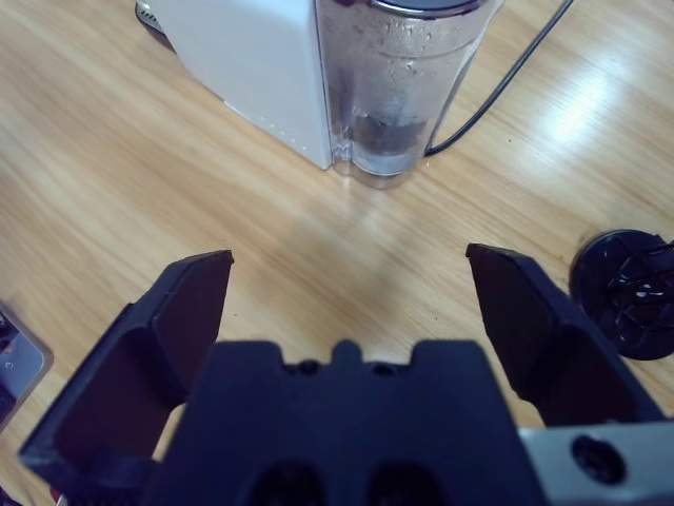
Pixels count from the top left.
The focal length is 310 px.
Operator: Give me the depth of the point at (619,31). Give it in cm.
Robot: Roughly 32.1 centimeters.
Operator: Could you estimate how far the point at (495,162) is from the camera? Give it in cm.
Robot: Roughly 29.3 centimeters.
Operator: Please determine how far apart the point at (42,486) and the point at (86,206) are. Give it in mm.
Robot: Roughly 238 millimeters.
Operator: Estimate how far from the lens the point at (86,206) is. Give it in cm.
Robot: Roughly 28.6 centimeters.
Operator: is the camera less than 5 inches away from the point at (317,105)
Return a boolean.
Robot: False
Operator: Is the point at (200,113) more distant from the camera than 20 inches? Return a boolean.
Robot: False
